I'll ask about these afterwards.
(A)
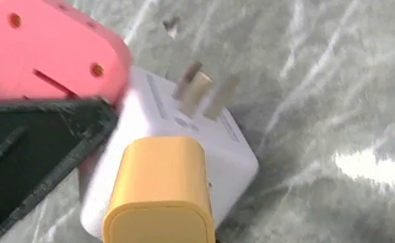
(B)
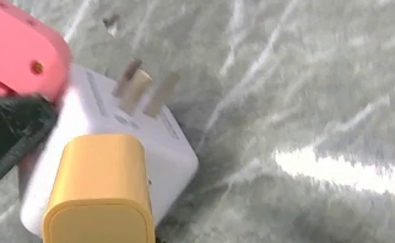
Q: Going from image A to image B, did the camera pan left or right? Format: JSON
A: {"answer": "right"}
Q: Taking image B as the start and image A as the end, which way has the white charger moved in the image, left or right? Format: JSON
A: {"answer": "right"}
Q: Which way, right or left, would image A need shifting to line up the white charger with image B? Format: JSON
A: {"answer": "left"}
